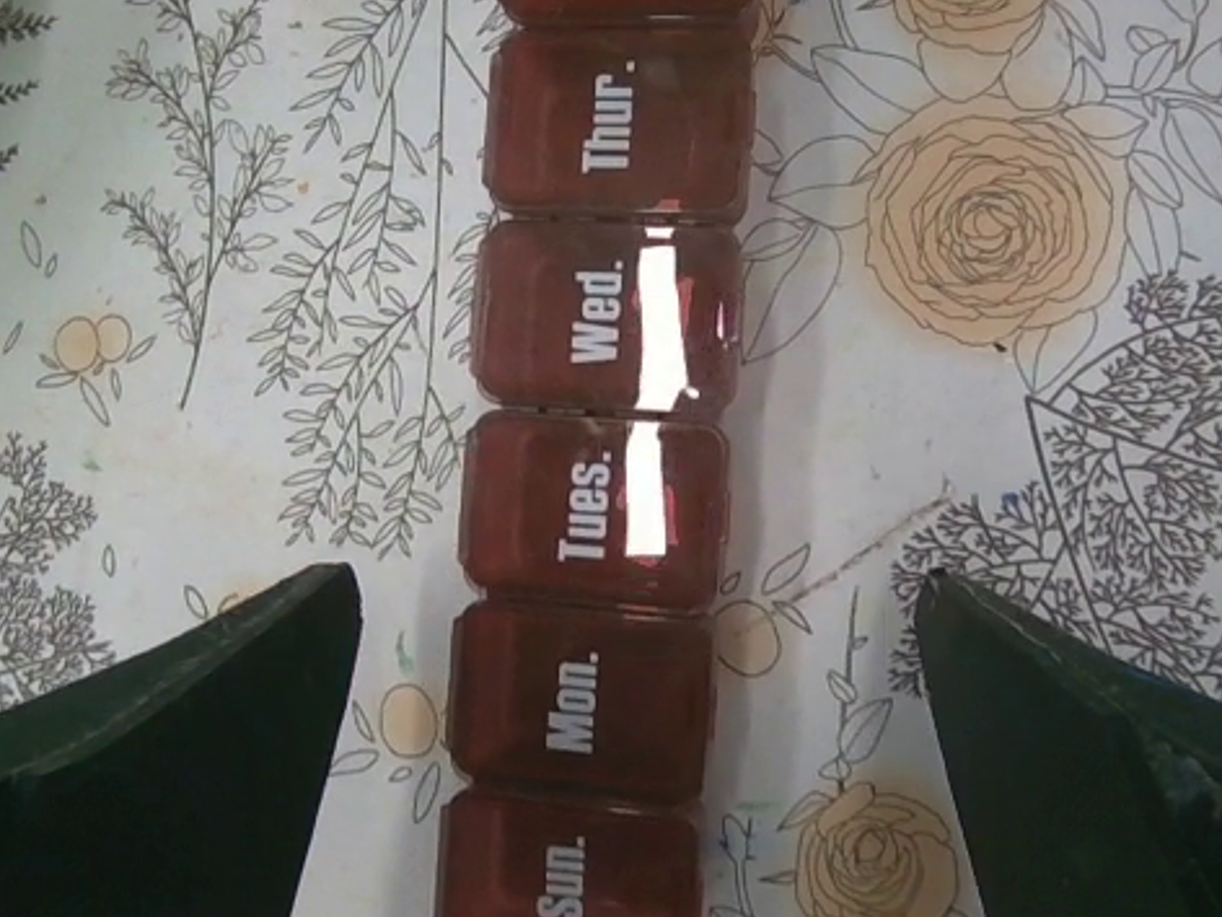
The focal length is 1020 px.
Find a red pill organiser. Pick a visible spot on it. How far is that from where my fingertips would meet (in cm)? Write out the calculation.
Where the fingertips would meet: pixel (638, 593), depth ~ 14.9 cm
Red pill organiser: pixel (620, 143), depth ~ 14.9 cm
Forward = object depth - fingertip depth = 14.9 - 14.9 = 0.0 cm
Right of the fingertips ~ -0.3 cm
Down from the fingertips ~ -6.6 cm
Total distance = sqrt(forward**2 + right**2 + down**2) = sqrt(0.0**2 + (-0.3)**2 + (-6.6)**2) = 6.6 cm
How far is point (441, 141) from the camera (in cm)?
17.7
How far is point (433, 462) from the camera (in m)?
0.18
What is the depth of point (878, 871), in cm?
16.3
